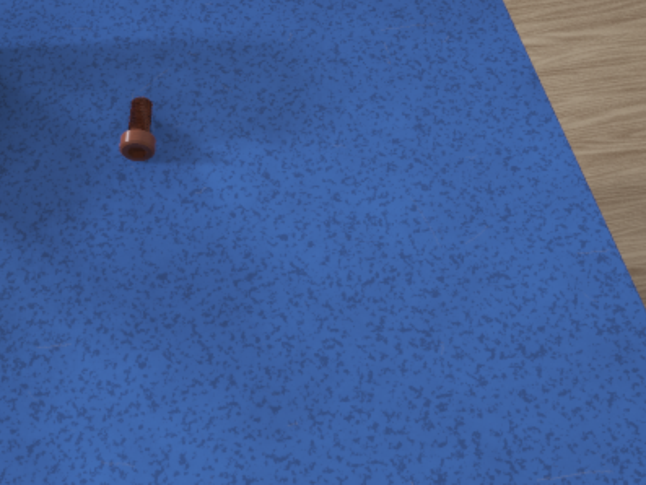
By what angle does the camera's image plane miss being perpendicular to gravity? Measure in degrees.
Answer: 30
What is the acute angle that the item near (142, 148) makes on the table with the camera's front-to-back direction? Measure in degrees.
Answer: 4
